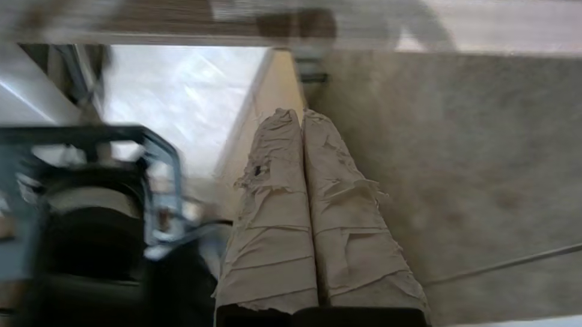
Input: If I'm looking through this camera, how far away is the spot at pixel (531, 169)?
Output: I'd estimate 554 mm.
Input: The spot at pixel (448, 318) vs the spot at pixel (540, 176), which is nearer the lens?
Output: The spot at pixel (540, 176), I think.
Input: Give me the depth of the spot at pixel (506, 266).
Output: The spot at pixel (506, 266) sits about 613 mm away.
